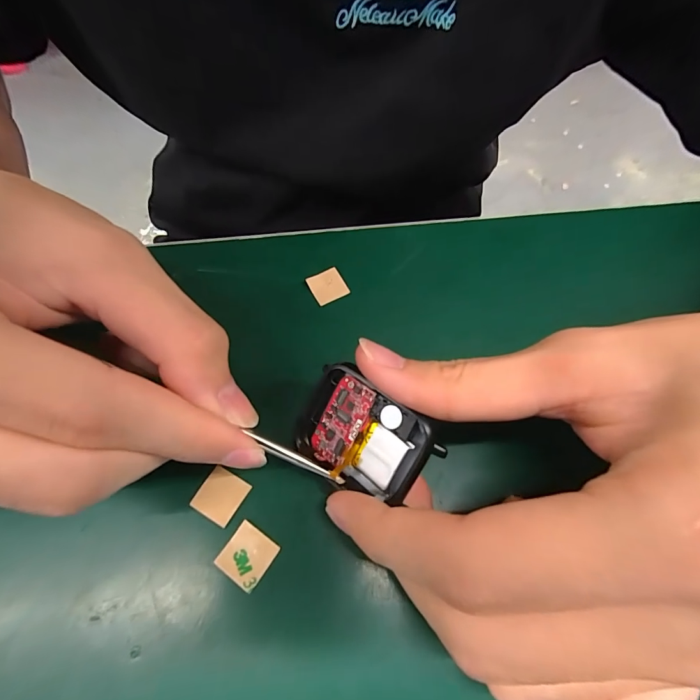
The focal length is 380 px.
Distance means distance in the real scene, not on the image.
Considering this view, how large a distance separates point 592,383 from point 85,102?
723 mm

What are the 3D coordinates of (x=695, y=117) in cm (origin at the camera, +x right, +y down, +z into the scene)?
(19.5, -13.1, 21.2)

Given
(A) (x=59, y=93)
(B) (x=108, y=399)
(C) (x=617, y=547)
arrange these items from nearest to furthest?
(C) (x=617, y=547) < (B) (x=108, y=399) < (A) (x=59, y=93)

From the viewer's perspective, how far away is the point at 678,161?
1297 mm

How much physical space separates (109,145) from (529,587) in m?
0.730

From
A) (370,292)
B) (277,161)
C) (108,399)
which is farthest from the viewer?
(277,161)

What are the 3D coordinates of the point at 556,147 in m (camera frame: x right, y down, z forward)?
(0.758, -0.742, 1.384)

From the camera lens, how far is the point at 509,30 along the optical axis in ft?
0.637

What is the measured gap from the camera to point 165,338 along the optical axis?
10.6 cm

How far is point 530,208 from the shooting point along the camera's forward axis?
4.250 feet

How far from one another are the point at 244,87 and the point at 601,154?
5.275ft

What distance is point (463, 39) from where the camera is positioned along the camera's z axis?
0.210 m

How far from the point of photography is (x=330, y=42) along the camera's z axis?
0.795ft

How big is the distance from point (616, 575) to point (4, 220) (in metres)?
0.163

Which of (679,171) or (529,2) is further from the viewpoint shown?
(679,171)

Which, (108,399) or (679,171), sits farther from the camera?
(679,171)

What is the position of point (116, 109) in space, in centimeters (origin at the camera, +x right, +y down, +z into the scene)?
(-35.2, -36.2, 56.8)

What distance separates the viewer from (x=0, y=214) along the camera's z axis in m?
0.101

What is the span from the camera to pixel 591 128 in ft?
4.683

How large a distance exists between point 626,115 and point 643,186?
1.241 ft

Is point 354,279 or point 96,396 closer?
point 96,396

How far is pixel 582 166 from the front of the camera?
4.460 feet

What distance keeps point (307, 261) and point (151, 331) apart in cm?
8.7
